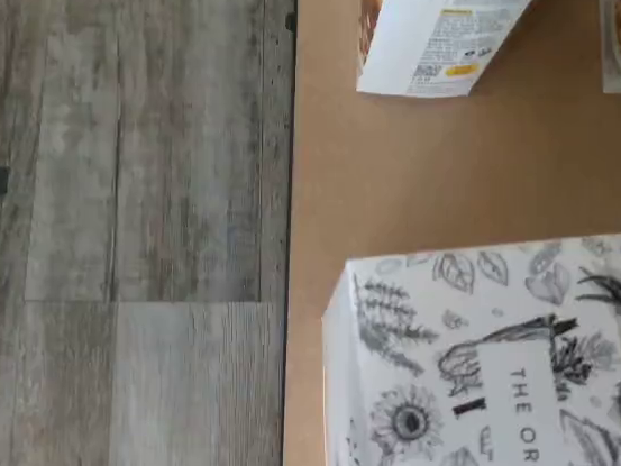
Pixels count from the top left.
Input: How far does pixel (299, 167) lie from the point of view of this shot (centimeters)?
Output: About 34.0 cm from the camera.
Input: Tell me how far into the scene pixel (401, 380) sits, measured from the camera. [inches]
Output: It's 5.5 in away.
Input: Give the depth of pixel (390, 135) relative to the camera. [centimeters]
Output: Somewhere near 34.3 cm.
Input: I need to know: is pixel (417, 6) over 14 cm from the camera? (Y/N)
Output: Y
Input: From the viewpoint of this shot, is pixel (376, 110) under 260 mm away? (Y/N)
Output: N
